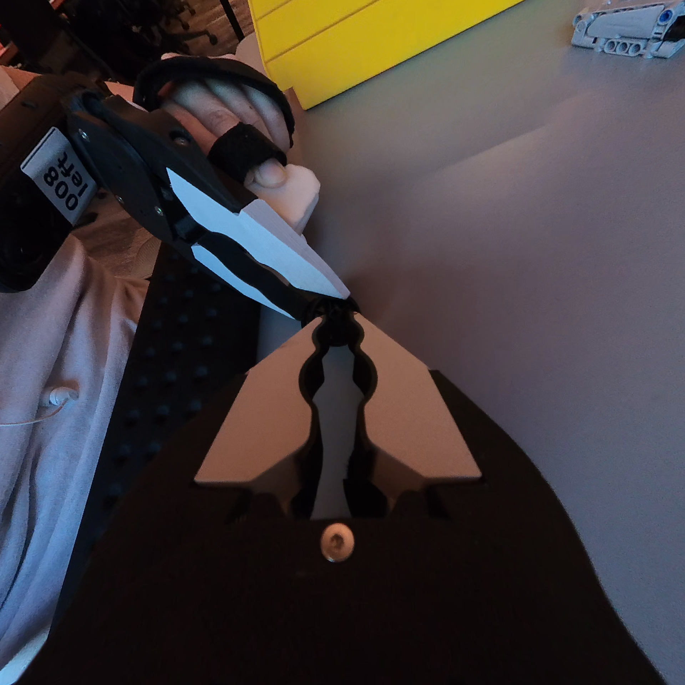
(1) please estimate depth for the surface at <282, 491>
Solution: ~7.0 cm.
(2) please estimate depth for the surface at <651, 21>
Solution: ~17.9 cm.
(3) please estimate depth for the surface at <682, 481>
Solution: ~10.8 cm.
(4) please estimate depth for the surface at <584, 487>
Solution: ~11.7 cm.
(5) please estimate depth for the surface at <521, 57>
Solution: ~23.0 cm.
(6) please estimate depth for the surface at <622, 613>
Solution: ~10.1 cm.
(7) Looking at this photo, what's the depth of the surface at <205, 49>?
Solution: ~258.4 cm.
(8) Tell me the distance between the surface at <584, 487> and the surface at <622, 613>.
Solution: ~3.9 cm.
